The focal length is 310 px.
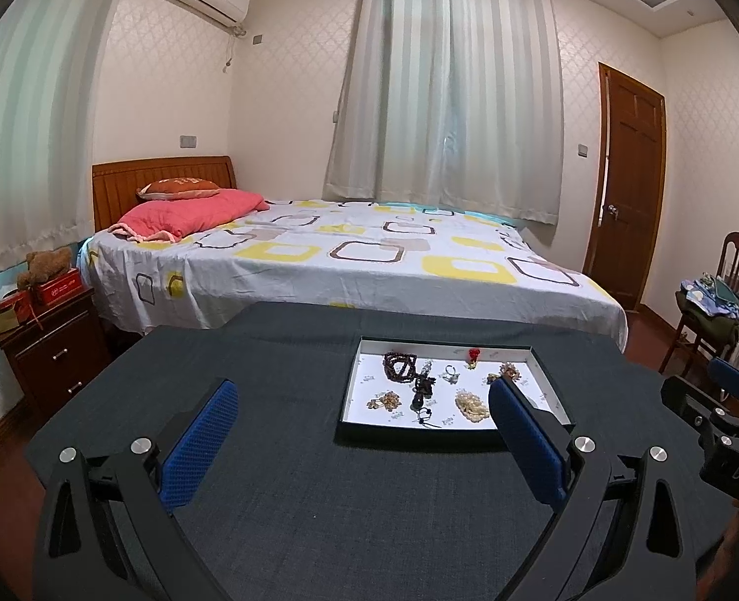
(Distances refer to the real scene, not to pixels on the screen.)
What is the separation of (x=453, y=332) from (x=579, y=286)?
1.512ft

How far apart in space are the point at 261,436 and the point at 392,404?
18.7cm

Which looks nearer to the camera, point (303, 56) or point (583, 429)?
point (583, 429)

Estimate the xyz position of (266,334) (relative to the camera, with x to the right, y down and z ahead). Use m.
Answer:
(-0.208, 0.070, 0.593)

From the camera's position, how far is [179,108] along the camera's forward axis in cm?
138.0

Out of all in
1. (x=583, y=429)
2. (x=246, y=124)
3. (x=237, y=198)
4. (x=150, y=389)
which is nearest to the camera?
(x=583, y=429)

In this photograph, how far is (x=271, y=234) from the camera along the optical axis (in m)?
1.116

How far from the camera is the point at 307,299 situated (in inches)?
30.36

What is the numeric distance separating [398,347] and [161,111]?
6.268 feet

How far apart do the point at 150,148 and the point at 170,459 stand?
195.7cm

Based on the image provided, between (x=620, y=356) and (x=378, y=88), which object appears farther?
(x=378, y=88)

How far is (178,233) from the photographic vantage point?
1.025 meters

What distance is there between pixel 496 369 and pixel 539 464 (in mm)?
471

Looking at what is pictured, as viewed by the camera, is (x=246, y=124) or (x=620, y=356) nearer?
(x=620, y=356)

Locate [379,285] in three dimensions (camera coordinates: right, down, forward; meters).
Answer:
(0.025, -0.038, 0.746)

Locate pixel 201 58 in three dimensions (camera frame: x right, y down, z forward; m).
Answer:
(-1.150, -1.662, 1.356)

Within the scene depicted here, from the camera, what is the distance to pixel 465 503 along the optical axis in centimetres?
27.1

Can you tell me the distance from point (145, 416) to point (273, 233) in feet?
3.001

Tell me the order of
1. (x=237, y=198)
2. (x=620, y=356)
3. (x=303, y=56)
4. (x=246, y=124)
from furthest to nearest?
1. (x=246, y=124)
2. (x=303, y=56)
3. (x=237, y=198)
4. (x=620, y=356)

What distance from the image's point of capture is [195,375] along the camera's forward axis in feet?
1.438

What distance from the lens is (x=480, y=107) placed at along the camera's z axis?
1613mm

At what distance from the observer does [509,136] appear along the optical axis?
64.74 inches

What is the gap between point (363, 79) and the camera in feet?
5.431
